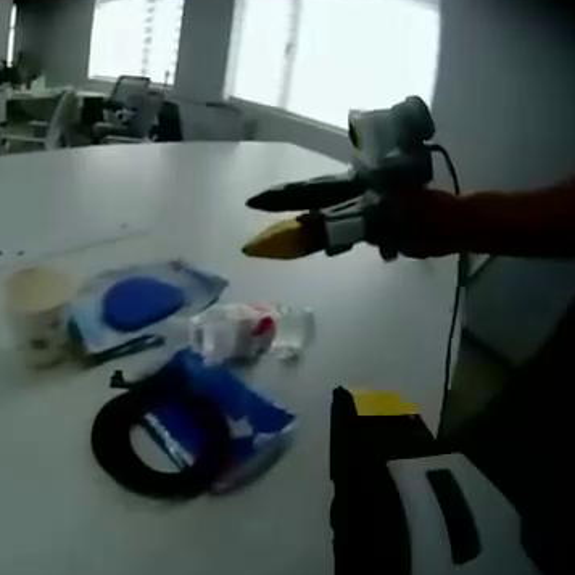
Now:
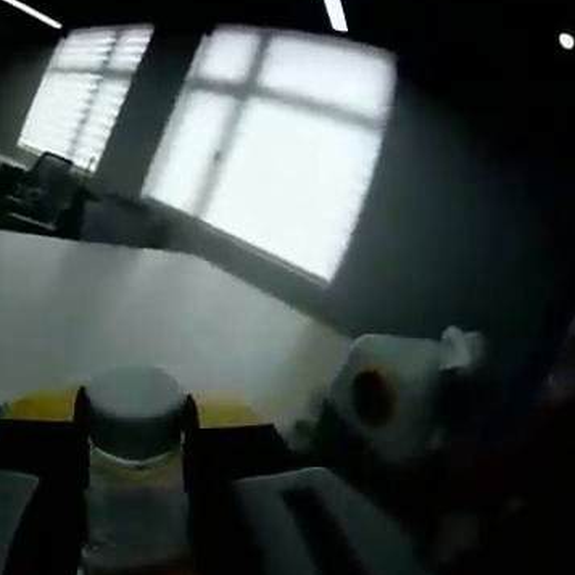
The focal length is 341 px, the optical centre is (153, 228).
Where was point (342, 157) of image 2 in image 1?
[406, 30]
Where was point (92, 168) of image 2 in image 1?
[170, 81]
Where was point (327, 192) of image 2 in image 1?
[400, 68]
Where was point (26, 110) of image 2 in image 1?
[88, 43]
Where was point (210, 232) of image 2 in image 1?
[297, 121]
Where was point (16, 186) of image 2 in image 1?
[103, 112]
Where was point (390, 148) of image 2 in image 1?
[450, 15]
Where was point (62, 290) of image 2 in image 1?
[189, 175]
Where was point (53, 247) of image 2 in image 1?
[166, 146]
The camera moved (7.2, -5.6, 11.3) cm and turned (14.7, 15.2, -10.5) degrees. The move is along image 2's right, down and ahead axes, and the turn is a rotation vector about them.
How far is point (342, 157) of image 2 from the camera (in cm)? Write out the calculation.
In image 1: (406, 30)
Lens distortion: too large to triangulate
Estimated depth ≈ 206.6 cm
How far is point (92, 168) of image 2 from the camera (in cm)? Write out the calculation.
In image 1: (170, 81)
Lens distortion: too large to triangulate
Estimated depth ≈ 352.3 cm
